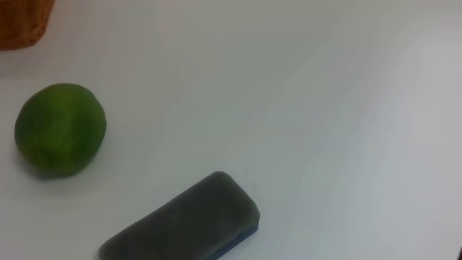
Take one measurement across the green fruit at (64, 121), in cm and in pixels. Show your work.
Physical size ~ 6.2 cm
Opposite edges: (33, 165), (88, 90)
Size in the image = sqrt((88 - 33)**2 + (165 - 90)**2) = 93 px
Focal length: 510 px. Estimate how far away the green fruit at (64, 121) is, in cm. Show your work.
Depth = focal length * physical size / size in the image = 510 * 6.2 / 93 = 34.0 cm
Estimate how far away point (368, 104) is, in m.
0.412
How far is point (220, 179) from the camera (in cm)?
34.6
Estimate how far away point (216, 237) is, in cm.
32.0
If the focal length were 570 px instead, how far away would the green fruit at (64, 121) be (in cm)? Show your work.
Depth = focal length * physical size / size in the image = 570 * 6.2 / 93 = 38.0 cm
